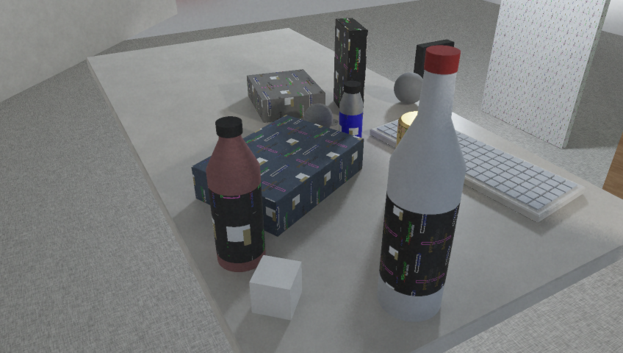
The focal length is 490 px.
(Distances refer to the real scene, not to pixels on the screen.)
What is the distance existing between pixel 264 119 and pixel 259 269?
495 millimetres

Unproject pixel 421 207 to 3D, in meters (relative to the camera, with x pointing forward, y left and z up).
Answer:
(0.481, -0.107, -0.030)

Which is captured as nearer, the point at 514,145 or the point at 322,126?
the point at 322,126

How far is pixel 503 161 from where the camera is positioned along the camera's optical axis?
0.841 meters

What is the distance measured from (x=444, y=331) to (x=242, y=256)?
0.255 m

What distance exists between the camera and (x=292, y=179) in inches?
27.99

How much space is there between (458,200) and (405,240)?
2.64 inches

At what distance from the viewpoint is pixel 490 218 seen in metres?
0.731

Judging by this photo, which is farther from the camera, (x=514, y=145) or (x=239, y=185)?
(x=514, y=145)

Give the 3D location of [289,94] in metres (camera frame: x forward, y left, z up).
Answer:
(1.012, 0.046, 0.168)

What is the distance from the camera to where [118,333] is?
5.620 feet

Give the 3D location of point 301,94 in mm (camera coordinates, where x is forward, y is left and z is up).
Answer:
(1012, 20, 168)

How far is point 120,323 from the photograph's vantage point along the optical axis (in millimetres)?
1752

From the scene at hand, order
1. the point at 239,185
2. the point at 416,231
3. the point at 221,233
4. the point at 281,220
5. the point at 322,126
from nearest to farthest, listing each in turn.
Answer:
the point at 416,231 → the point at 239,185 → the point at 221,233 → the point at 281,220 → the point at 322,126

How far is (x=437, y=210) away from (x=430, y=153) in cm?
6.0

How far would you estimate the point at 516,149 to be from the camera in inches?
35.93

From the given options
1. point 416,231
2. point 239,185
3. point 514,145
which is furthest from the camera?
point 514,145

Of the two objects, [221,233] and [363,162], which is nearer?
[221,233]

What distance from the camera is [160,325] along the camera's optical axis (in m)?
1.743

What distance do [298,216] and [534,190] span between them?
36.8 centimetres

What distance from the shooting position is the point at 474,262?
2.123ft

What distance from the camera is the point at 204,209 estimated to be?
0.750 metres

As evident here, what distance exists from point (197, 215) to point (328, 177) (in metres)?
0.207
